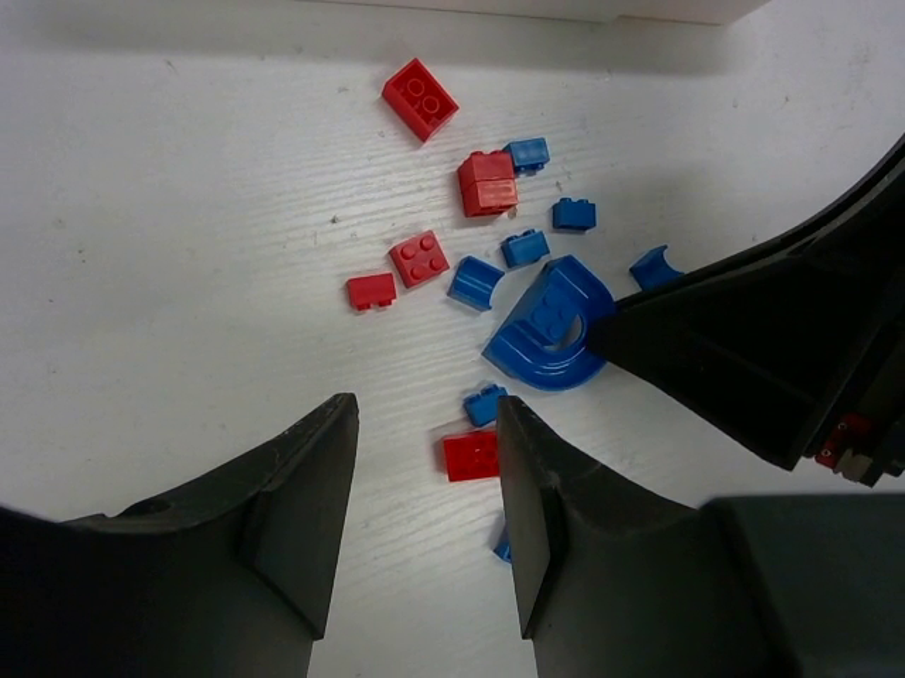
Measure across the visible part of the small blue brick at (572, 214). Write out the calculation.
Actual size ≈ 1.8 cm
Edge pixels: (553, 214), (596, 214)
Size in the image = 596 − 553 = 43 px
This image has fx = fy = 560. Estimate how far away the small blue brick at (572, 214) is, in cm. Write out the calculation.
Depth = focal length × actual size / size in the image = 560 × 1.8 / 43 = 23.4 cm
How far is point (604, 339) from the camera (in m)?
0.205
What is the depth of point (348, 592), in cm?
19.8
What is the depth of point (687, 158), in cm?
24.8
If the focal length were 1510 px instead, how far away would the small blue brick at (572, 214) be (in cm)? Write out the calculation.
Depth = focal length × actual size / size in the image = 1510 × 1.8 / 43 = 63.2 cm
